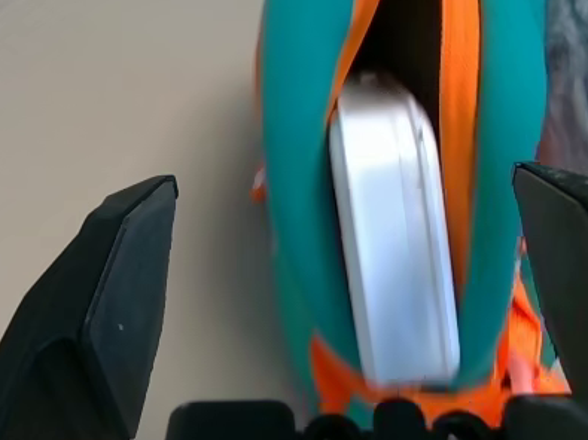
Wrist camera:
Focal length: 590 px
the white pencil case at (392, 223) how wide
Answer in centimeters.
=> 2.9 cm.
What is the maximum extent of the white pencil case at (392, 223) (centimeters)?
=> 9.6 cm.
